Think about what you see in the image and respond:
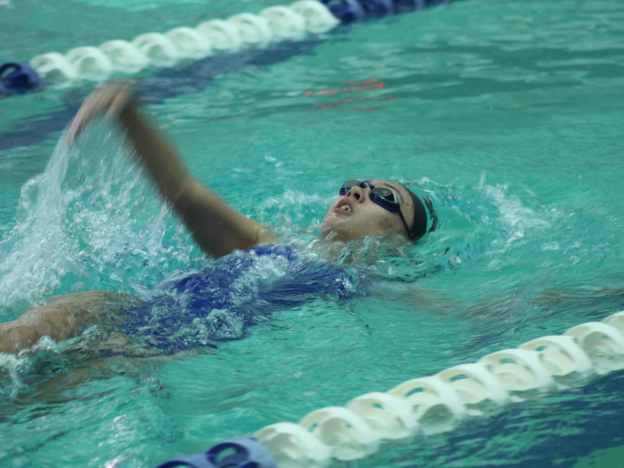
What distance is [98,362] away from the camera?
4.98 meters

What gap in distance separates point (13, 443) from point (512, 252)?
349 cm

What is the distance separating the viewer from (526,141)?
970 cm

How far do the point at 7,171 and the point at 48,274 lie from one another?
2.93 m

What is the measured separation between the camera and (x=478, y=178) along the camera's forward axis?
8.81 meters

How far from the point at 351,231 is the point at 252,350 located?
4.68 feet

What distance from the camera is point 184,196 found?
6.40m

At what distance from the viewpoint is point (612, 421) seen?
14.7 ft

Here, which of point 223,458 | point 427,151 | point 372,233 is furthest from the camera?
point 427,151

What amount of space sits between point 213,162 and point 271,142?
71cm

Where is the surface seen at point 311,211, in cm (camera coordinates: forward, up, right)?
(832, 12, -1)

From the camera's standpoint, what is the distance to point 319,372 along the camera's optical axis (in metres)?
5.09

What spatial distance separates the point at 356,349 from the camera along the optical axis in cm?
541

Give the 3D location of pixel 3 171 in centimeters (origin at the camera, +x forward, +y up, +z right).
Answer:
(923, 37, -185)

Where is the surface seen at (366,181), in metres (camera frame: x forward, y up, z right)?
(6.89, 0.24, 0.24)

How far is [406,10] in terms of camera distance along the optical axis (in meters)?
16.4

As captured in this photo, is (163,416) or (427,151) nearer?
(163,416)

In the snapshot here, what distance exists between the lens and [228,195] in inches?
345

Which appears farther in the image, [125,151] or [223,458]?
[125,151]

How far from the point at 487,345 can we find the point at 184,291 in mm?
1222

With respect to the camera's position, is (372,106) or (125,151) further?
(372,106)

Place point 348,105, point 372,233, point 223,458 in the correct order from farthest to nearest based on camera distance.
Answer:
point 348,105 → point 372,233 → point 223,458

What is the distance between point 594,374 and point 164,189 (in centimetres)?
212
